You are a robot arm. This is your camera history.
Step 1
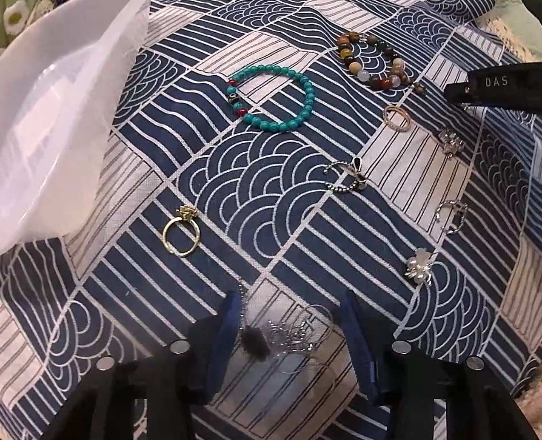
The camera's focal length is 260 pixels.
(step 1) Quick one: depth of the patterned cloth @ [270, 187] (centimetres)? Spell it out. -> fourteen centimetres
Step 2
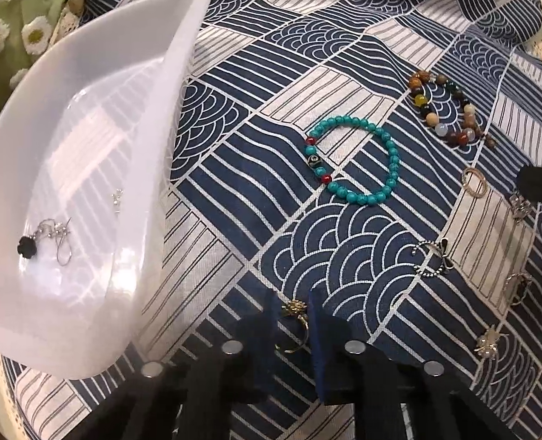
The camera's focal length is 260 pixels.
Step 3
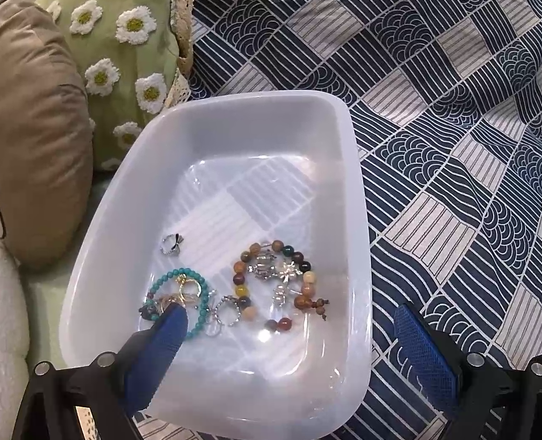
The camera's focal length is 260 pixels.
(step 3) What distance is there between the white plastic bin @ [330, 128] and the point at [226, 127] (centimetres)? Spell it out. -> twelve centimetres
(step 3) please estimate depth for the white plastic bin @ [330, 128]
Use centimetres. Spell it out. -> twenty-two centimetres
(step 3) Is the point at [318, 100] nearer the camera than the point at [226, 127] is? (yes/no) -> yes
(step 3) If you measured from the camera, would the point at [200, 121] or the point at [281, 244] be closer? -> the point at [281, 244]
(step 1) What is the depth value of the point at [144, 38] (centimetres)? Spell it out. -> nineteen centimetres
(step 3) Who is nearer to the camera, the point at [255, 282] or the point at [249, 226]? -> the point at [255, 282]
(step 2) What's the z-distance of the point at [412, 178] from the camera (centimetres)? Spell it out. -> fourteen centimetres
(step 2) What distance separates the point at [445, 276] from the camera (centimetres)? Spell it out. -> twelve centimetres
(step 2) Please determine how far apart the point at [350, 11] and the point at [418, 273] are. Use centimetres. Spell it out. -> twenty-nine centimetres
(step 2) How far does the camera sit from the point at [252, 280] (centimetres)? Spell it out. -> thirteen centimetres
